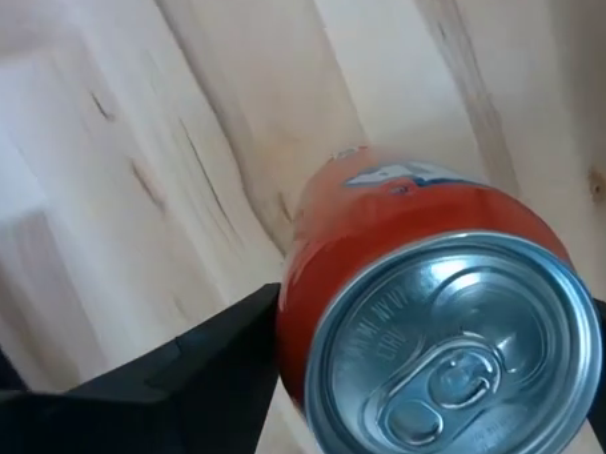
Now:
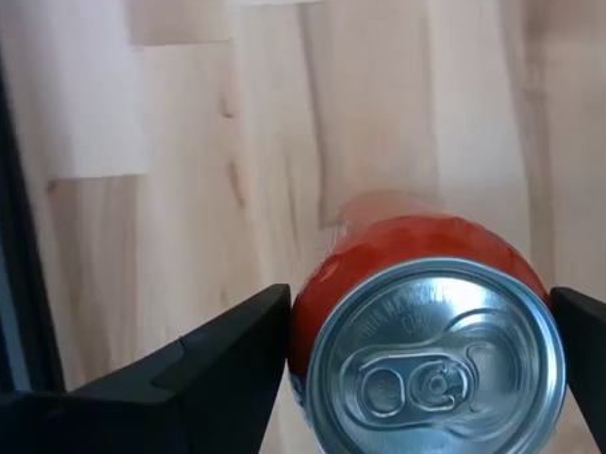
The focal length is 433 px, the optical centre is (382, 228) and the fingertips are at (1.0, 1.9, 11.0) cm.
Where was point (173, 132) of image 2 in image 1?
[59, 152]
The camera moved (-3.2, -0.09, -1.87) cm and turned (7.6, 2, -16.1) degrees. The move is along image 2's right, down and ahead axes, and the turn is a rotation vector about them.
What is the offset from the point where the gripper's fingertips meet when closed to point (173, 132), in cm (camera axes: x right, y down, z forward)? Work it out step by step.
Match in image 1: (59, 152)
Lens distortion: small
Corrected for the turn = (59, 152) rotated by (-7.6, -2, 16.1) degrees = (71, 120)
Shift in x = 71 - 173 = -102 px
Pixels from centre = 71 - 382 = -311 px
Depth = (focal length * move right - pixels from centre * move ahead) / shift = (433 * (-3.2) - (-311) * (-1.87)) / (-102) = (-1385.6 - 581.57) / (-102) = -1967.17 / (-102) = 19.3 cm
Right of the camera = (x - centre x) * depth / focal length = (173 - 382) * 19.3 / 433 = -9.3 cm
Down from the camera = (y - centre y) * depth / focal length = (132 - 228) * 19.3 / 433 = -4.3 cm
Offset = (right, down, depth) - fingertips = (-9.3, -4.3, 19.3) - (1.0, 1.9, 11.0) = (-10.3, -6.2, 8.3) cm
Between the fingers? no
